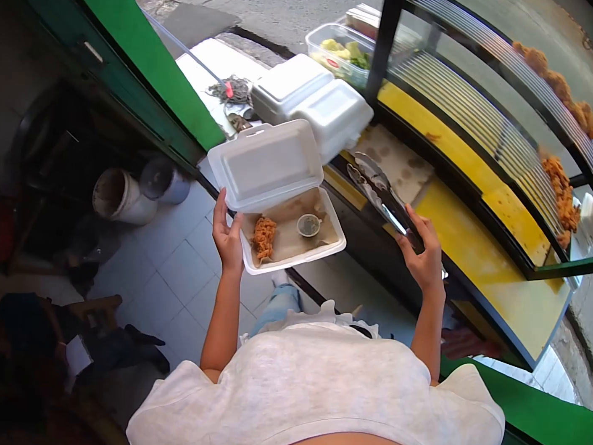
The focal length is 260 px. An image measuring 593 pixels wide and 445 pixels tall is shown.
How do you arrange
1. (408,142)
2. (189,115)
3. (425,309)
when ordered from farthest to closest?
(189,115)
(408,142)
(425,309)

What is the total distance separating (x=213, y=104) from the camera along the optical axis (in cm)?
164.5

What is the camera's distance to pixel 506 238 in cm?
51.0

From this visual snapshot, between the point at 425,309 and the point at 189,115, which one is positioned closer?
the point at 425,309

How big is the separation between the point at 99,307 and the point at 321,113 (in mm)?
1854

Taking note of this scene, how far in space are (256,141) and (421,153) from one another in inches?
15.65

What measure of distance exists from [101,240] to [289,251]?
1458 mm

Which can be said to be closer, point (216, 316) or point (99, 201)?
point (216, 316)

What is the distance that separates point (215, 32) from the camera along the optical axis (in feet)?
6.33

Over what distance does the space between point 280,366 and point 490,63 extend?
1.700ft

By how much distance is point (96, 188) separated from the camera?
1211mm

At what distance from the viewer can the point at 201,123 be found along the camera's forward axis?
123.4cm

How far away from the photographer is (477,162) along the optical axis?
1.933 feet

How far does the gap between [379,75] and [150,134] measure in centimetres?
98.4

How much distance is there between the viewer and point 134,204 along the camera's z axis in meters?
1.25

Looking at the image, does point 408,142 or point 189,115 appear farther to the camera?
point 189,115

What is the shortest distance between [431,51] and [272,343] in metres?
0.84

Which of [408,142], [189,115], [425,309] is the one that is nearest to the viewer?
[425,309]

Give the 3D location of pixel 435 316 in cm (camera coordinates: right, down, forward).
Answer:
(23.5, 16.2, 37.5)

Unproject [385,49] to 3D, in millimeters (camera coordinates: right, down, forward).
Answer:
(171, -327, 391)

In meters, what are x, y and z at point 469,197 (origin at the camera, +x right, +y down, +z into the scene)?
(0.418, -0.057, 0.526)

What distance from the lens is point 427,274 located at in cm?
37.9

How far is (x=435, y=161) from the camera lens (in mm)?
544
